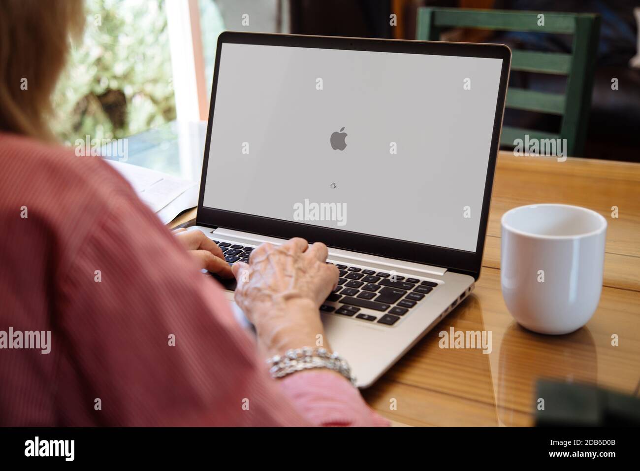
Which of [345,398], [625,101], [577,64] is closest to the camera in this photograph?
[345,398]

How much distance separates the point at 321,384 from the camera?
574mm

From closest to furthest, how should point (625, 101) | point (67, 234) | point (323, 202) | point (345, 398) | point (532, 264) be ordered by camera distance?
point (67, 234) < point (345, 398) < point (532, 264) < point (323, 202) < point (625, 101)

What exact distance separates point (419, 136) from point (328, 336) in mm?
328

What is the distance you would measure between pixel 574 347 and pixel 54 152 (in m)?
0.56

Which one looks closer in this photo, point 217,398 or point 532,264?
point 217,398

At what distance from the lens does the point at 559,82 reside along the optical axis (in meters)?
3.30

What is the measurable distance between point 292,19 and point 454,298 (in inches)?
104

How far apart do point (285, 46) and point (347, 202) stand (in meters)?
0.27

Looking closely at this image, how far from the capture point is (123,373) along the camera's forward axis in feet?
1.29

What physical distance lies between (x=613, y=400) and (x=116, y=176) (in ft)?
1.46

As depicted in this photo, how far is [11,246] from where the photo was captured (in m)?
0.38

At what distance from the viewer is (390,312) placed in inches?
29.4

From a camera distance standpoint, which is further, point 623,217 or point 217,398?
point 623,217

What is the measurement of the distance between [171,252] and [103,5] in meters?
2.94

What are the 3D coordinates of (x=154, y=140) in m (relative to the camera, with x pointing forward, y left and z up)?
(1.54, 0.40, 0.23)

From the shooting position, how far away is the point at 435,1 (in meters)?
3.49

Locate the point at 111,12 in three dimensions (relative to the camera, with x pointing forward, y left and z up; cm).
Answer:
(309, 101, 108)

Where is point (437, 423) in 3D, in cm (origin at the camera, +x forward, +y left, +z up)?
(59, -11, -17)

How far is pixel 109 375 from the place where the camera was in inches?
15.4

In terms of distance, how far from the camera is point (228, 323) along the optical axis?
421 mm

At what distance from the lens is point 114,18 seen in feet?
10.3

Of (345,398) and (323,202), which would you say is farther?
(323,202)
